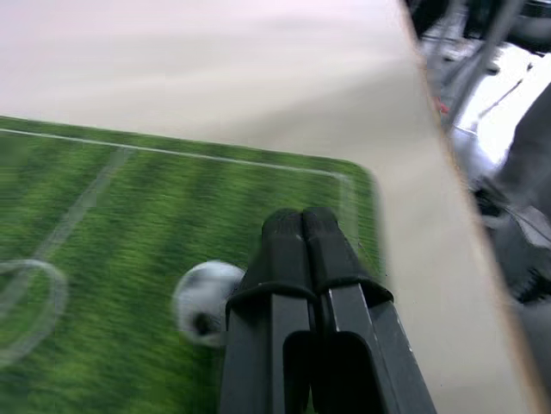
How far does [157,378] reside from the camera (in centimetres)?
9.0

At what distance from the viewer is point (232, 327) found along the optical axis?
0.061m

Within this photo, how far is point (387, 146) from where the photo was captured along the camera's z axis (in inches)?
7.35

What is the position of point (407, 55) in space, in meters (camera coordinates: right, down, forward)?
(0.113, -0.130, 0.287)

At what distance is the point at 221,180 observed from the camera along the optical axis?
0.491 ft

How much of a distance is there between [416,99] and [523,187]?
935mm

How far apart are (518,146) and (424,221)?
3.288 feet

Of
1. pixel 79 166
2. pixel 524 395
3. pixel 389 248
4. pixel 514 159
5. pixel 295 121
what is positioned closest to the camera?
pixel 524 395

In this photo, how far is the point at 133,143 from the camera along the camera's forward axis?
6.71 inches

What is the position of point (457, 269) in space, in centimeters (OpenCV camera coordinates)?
(6.9, 2.3, 12.7)

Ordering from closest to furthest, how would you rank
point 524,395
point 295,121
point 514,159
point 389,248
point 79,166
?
point 524,395
point 389,248
point 79,166
point 295,121
point 514,159

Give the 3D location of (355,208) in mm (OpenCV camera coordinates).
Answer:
(34, 0, 145)

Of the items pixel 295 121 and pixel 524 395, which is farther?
pixel 295 121

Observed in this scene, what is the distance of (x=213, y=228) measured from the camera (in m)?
0.128

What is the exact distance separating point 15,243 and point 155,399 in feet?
0.275

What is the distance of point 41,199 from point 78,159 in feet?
0.094

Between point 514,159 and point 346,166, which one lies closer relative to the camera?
point 346,166

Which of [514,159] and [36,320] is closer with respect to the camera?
[36,320]

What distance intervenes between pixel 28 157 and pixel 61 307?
0.097 metres

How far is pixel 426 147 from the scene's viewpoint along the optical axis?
0.188 meters

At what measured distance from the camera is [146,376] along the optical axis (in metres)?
0.091

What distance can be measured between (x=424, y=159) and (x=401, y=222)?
0.178ft

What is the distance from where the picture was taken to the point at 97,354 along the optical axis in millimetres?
96
